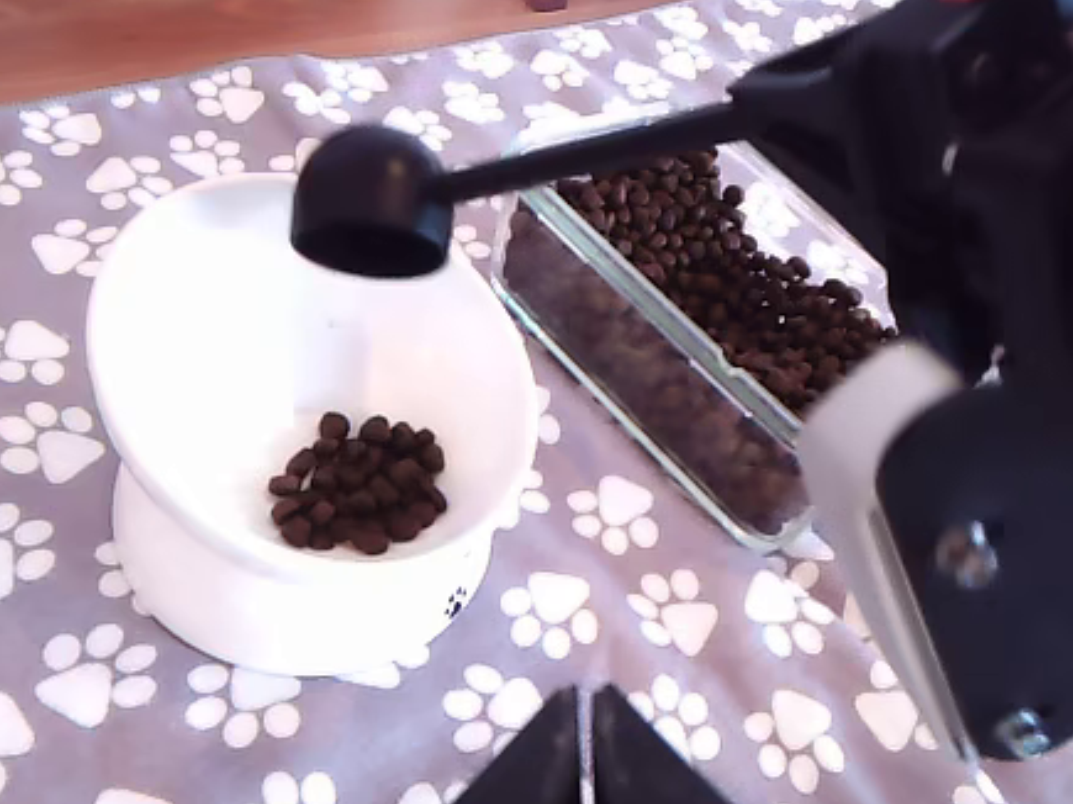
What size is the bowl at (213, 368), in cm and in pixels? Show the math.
Real span ~ 15.1 cm
Edges: (280, 173), (358, 673)
Apparent span = sqrt((358 - 280)**2 + (673 - 173)**2) = 506 px
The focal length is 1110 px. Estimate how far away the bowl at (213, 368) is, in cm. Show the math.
Depth = focal length * real span / apparent span = 1110 * 15.1 / 506 = 33.1 cm
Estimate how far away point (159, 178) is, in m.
0.45
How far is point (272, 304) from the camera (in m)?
0.34
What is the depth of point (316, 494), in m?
0.32
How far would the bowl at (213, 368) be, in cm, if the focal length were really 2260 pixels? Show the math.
Depth = focal length * real span / apparent span = 2260 * 15.1 / 506 = 67.4 cm
